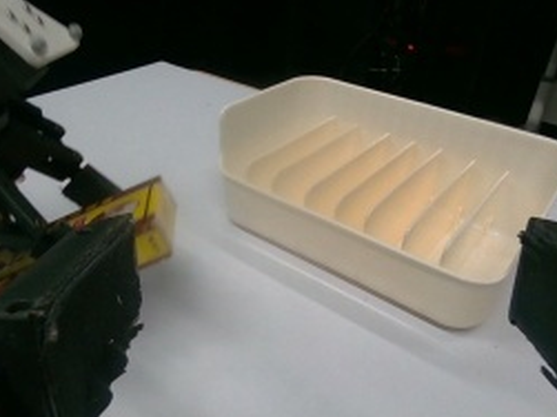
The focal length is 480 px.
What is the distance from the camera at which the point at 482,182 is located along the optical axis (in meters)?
0.38

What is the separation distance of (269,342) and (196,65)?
4.899 ft

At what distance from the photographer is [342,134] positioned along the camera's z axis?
41.4cm

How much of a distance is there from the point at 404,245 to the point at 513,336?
0.09 metres

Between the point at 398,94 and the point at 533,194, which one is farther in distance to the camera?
the point at 398,94

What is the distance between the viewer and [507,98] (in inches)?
75.94

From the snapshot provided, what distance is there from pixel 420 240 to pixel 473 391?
0.11 m

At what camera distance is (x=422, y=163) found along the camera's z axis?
406mm

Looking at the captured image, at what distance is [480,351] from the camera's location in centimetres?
29.9

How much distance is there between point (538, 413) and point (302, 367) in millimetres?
132

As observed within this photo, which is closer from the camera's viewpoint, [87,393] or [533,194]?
[87,393]

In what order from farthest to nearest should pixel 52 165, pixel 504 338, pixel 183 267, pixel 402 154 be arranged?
1. pixel 402 154
2. pixel 183 267
3. pixel 504 338
4. pixel 52 165

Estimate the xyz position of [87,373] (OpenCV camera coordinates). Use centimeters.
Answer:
(-2.8, 2.5, 7.1)

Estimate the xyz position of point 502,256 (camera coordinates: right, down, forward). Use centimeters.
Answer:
(17.4, 3.7, 37.4)

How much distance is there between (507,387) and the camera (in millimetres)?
277

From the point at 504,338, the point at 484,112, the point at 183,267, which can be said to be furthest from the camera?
the point at 484,112

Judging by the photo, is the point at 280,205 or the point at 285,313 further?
the point at 280,205

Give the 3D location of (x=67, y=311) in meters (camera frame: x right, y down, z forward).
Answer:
(-0.029, 0.014, 0.066)

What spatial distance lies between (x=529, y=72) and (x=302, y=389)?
191.4 centimetres

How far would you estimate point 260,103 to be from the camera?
1.332 feet

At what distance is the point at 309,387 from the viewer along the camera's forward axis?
27.3 centimetres

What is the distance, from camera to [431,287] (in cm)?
29.7

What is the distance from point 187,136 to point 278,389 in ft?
1.14
